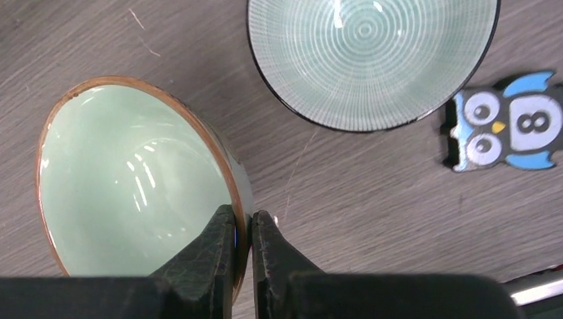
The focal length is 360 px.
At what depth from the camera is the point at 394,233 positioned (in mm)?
244

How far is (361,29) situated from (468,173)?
0.111 m

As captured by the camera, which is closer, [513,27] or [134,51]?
[513,27]

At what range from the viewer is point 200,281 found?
74 millimetres

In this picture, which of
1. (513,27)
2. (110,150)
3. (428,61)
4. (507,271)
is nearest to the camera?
(110,150)

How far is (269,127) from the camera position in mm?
243

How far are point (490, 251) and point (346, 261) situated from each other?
0.091 m

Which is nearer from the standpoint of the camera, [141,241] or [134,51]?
[141,241]

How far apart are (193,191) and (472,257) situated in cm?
18.7

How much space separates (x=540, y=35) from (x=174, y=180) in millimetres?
217

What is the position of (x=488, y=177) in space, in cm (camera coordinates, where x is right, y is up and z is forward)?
(12.7, -1.2, 23.2)

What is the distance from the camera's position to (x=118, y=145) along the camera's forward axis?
16.7 cm

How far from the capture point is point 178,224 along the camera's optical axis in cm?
17.4

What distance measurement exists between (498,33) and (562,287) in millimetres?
162

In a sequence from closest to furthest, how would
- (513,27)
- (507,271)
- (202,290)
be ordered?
1. (202,290)
2. (513,27)
3. (507,271)

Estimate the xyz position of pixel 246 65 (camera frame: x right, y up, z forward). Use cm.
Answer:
(-2.4, 6.2, 23.9)

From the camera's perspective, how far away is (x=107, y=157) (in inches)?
6.68

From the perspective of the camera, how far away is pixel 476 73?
22.3 cm

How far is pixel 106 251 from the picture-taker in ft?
0.578

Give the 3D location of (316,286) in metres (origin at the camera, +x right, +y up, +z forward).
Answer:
(0.004, -0.013, 0.037)

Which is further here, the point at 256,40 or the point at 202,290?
the point at 256,40

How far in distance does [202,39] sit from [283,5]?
0.233 feet

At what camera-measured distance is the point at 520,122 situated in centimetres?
20.7
